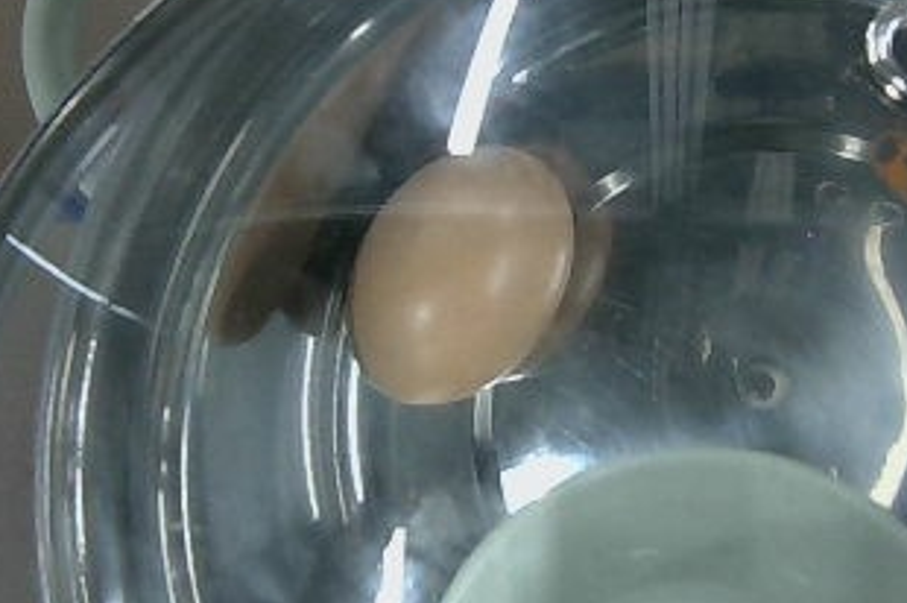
d(the egg at (466, 253), the lid at (896, 130)): 0.091 meters.
the egg at (466, 253) real width: 0.045 meters.
